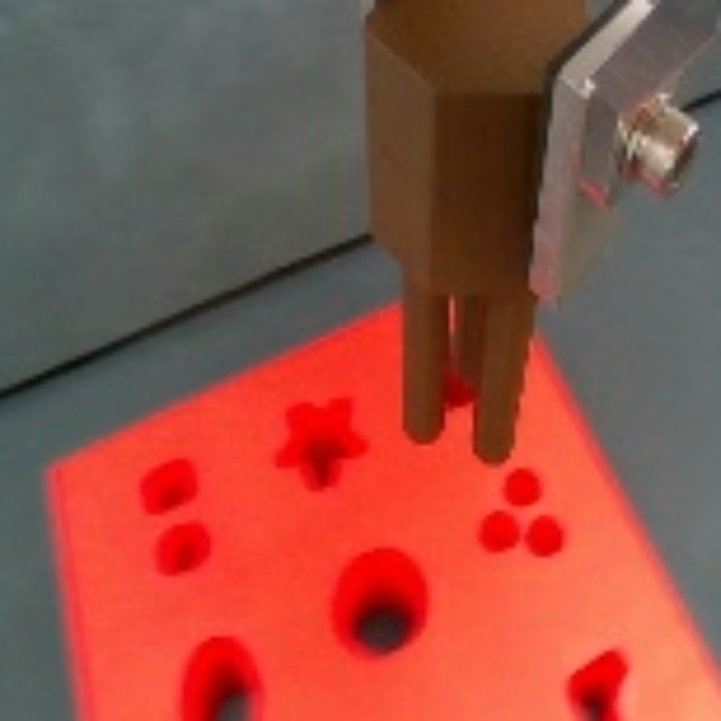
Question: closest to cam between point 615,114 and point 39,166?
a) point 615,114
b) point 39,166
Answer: a)

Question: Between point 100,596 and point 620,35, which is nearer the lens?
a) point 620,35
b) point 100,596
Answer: a)

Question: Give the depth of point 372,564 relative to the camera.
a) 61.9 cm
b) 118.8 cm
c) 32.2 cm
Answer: c)

